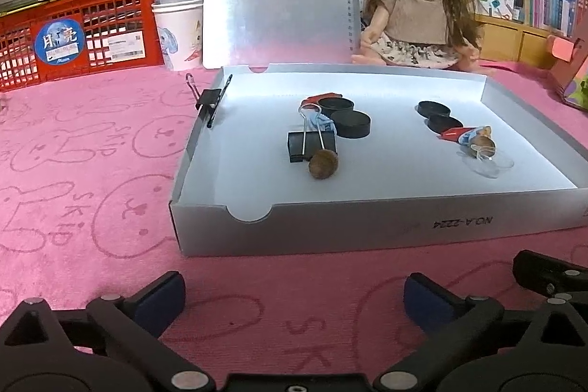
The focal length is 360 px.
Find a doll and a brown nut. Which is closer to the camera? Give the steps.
Doll: at (423, 10), depth ≈ 44.7 cm
Brown nut: at (323, 164), depth ≈ 22.5 cm
Comparison: 22.5 < 44.7
Answer: brown nut
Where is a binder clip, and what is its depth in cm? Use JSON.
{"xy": [311, 141], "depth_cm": 24.8}
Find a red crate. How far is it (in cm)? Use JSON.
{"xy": [59, 34], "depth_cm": 44.7}
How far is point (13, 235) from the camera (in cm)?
18.0
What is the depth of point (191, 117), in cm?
31.9
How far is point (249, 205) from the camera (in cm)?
20.8
